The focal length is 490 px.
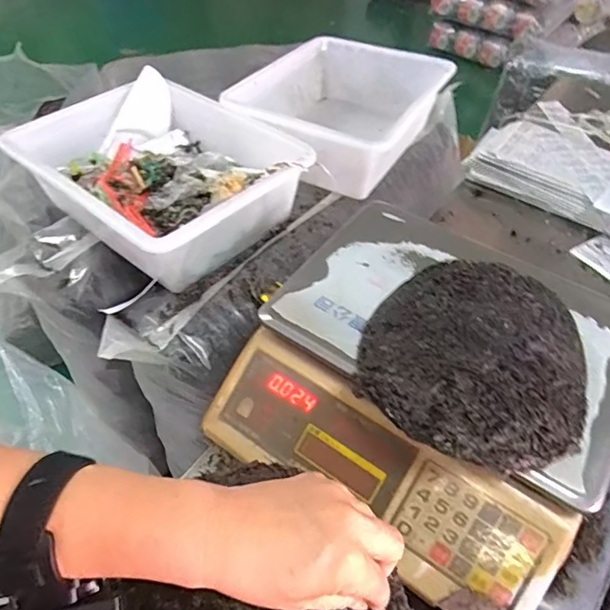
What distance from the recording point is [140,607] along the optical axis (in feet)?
0.932

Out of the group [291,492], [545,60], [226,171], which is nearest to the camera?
[291,492]

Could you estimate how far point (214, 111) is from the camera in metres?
0.756

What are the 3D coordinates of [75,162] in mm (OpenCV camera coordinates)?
(-350, -217, 741)

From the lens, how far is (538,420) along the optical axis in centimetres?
37.4

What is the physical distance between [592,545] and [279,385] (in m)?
0.328

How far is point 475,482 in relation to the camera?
40.4cm

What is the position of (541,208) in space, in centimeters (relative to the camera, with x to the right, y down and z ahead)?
(50.5, -20.6, 103.8)

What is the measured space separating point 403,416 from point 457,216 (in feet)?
2.506

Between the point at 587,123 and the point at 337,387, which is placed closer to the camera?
the point at 337,387

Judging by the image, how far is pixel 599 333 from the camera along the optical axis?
18.27 inches

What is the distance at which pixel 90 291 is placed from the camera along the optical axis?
67.0 cm

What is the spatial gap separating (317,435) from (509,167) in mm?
829

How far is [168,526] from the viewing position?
0.243 m

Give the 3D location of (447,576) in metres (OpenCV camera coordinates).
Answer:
(0.117, 0.223, 0.398)

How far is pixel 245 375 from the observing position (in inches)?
19.23

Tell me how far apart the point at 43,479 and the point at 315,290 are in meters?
0.305

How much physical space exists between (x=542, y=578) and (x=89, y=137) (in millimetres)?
791

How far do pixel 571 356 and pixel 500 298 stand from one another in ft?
0.249

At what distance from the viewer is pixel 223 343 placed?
1.987 ft

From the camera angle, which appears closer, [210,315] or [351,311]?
[351,311]

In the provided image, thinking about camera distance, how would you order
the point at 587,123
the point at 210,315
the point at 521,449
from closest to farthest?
the point at 521,449
the point at 210,315
the point at 587,123

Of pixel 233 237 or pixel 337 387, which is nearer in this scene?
pixel 337 387
